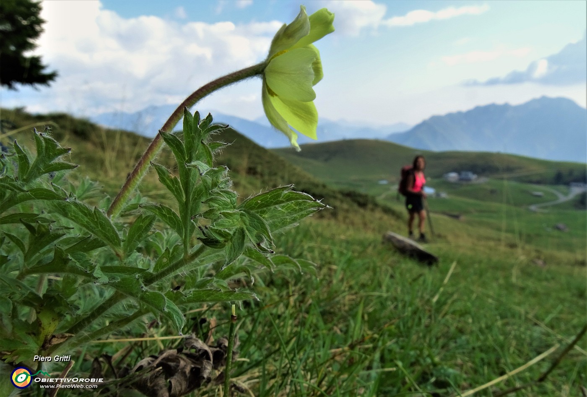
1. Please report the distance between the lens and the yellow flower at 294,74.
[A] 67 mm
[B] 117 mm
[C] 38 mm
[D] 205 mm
[D]
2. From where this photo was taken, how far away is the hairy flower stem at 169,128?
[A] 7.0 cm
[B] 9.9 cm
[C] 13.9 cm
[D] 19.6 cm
[D]
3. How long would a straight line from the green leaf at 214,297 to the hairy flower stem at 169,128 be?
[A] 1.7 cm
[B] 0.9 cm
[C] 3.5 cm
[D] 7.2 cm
[D]
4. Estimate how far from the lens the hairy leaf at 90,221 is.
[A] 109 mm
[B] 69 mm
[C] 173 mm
[C]
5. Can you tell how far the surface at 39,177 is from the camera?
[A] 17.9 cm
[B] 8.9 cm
[A]
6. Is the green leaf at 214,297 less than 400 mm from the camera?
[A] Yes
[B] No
[A]
